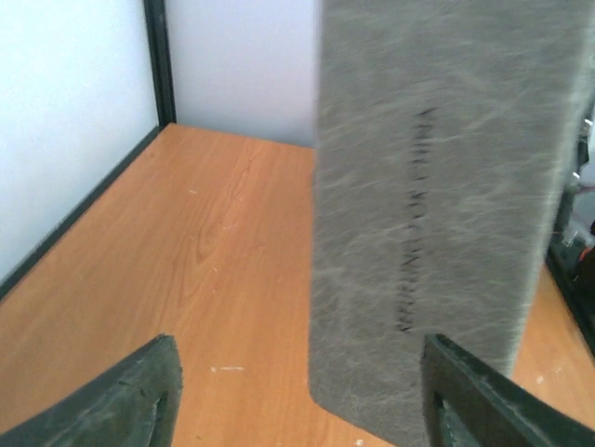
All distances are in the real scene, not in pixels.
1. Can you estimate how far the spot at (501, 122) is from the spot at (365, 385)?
approx. 89 mm
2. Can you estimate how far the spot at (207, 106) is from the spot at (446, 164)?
approx. 768 mm
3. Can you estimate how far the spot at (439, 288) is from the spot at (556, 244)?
approx. 615 mm
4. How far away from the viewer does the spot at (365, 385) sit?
approx. 121 mm
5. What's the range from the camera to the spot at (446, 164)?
approx. 89 mm
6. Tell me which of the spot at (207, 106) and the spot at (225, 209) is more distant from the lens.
the spot at (207, 106)
